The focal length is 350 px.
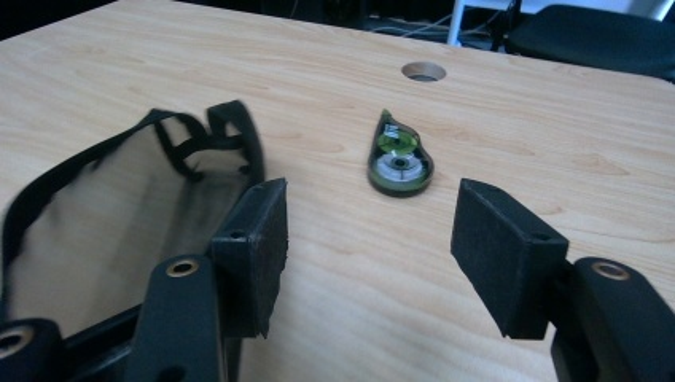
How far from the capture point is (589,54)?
793mm

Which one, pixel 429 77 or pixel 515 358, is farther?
pixel 429 77

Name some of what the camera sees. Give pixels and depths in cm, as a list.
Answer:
- green correction tape dispenser (400, 158): 25.9 cm
- black zip pouch (118, 207): 24.8 cm
- wooden table (333, 72): 39.1 cm

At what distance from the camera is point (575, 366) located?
0.063 meters

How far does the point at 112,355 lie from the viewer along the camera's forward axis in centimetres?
6.1

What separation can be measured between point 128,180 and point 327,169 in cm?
15.6

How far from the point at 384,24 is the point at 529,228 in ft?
7.399

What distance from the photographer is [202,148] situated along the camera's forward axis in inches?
10.12

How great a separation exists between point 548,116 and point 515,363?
0.243 meters

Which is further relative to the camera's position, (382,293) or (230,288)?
(382,293)

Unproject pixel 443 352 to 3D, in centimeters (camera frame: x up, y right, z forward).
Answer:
(-8.2, 5.4, 17.4)

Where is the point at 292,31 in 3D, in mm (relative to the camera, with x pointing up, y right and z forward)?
(224, -63, 484)

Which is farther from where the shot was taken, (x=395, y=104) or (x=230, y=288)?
(x=395, y=104)

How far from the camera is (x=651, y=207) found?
0.786 ft

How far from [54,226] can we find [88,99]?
18.3cm

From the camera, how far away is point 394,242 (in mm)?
222

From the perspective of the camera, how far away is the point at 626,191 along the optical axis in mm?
251

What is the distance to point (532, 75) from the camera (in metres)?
0.379
